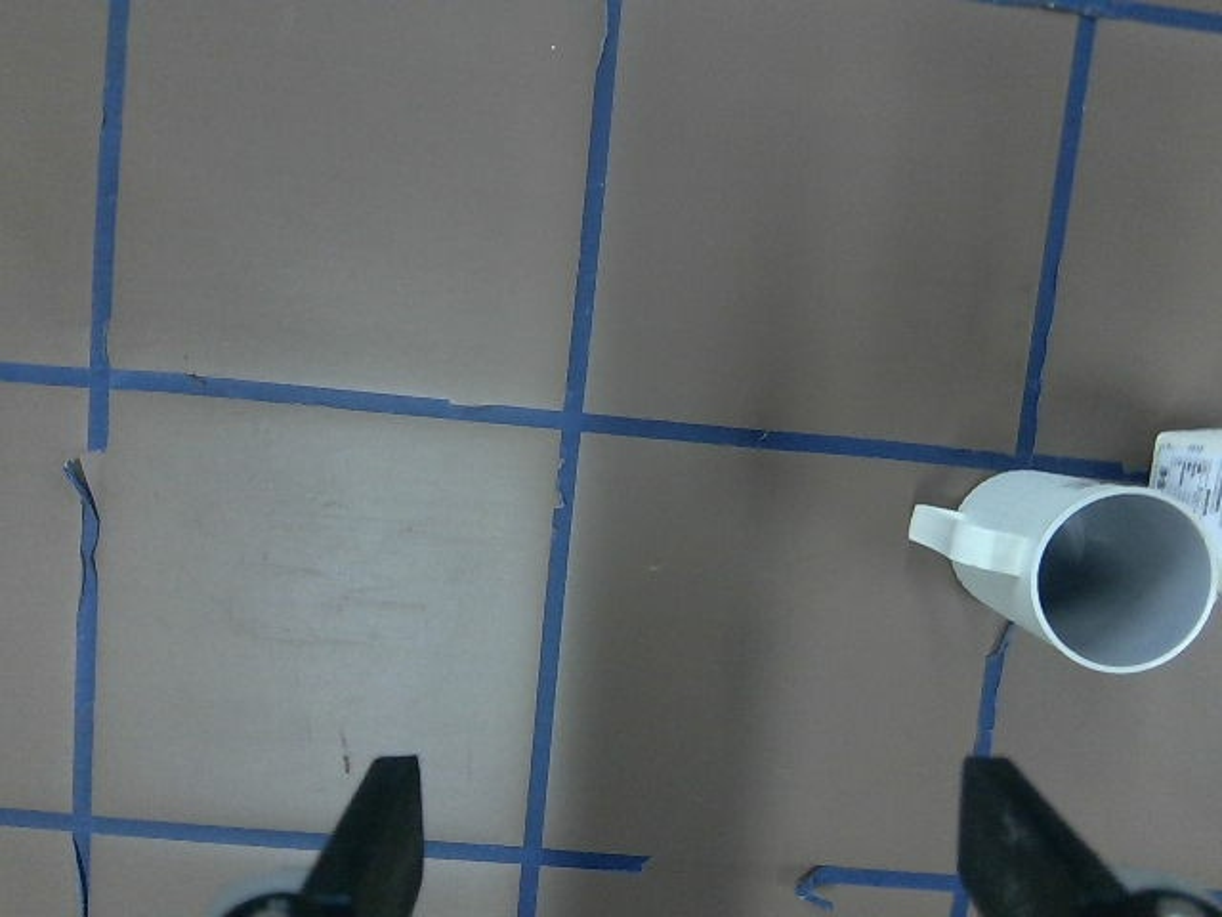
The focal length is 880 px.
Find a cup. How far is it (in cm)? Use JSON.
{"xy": [1100, 568], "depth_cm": 44.2}
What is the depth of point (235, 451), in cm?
44.6
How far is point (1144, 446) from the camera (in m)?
0.460
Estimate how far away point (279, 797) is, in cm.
46.6
